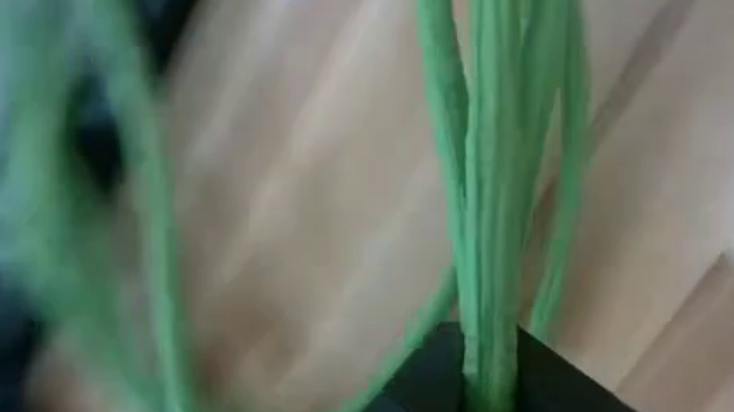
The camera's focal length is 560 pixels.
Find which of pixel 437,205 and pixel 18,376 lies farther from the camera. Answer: pixel 18,376
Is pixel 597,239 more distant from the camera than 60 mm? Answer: Yes.
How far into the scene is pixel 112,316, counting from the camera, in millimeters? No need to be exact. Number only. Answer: 232
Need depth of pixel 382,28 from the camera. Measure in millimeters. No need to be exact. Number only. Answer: 183
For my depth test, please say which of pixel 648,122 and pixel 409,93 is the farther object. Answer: pixel 409,93
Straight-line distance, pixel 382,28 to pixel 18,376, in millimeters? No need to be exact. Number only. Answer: 214
